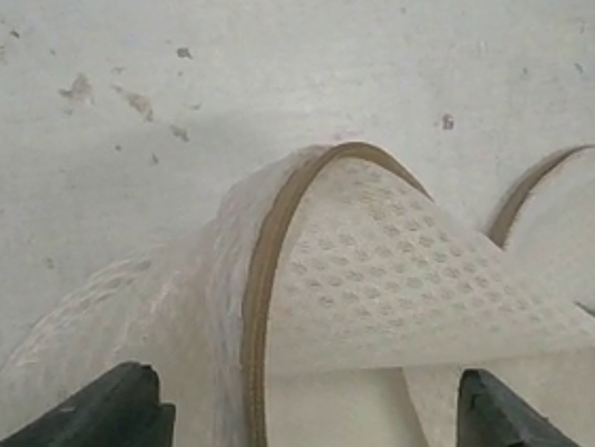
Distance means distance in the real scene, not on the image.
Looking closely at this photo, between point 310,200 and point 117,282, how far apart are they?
5.8 cm

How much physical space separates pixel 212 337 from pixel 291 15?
0.469 ft

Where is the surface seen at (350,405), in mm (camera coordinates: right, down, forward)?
(16, 54, 268)

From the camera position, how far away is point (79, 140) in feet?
0.777

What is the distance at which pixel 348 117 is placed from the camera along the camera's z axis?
0.282 metres

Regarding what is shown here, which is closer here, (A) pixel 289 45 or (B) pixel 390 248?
(B) pixel 390 248

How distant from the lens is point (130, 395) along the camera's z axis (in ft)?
0.413

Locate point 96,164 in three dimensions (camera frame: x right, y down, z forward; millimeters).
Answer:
(-51, -15, 238)

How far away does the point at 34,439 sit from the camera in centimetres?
10.7

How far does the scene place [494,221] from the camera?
1.012 feet

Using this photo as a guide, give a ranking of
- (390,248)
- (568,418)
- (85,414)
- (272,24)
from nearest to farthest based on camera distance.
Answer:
(85,414), (390,248), (568,418), (272,24)

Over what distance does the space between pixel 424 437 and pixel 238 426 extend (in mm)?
136

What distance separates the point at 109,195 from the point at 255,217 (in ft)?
0.272

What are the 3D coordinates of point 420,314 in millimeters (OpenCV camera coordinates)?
(28, 21, 207)

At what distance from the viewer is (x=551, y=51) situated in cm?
33.4

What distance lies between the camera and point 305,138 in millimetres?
274

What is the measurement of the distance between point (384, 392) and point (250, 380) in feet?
0.429

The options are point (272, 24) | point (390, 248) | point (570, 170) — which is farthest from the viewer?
point (570, 170)

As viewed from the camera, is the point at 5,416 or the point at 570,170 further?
the point at 570,170

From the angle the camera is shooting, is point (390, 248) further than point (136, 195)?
No

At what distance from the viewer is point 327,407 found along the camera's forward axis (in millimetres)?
264

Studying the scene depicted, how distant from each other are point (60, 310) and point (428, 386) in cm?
10.6

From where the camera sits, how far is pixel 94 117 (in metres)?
0.240
